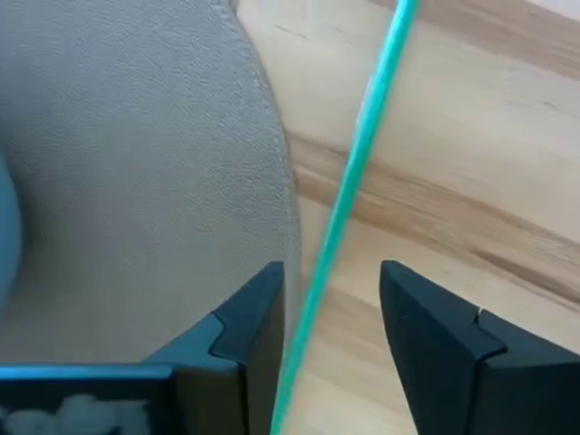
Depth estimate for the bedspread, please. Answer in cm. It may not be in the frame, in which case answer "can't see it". can't see it
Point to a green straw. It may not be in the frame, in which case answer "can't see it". (357, 157)
